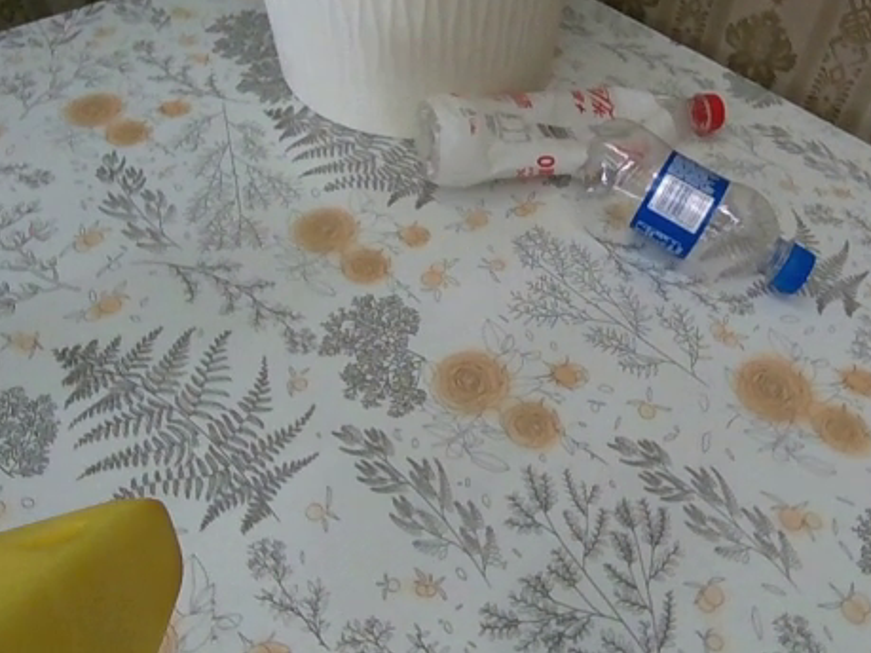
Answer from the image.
1. If the arm swaps the places of the red-capped bottle at pixel column 532, row 135 and the blue-capped bottle at pixel column 693, row 215, which way does the blue-capped bottle at pixel column 693, row 215 travel in the image, right or left?
left
2. If the camera pans steadily, which direction, right or left, makes the blue-capped bottle at pixel column 693, row 215 drop out of view soonest?
left
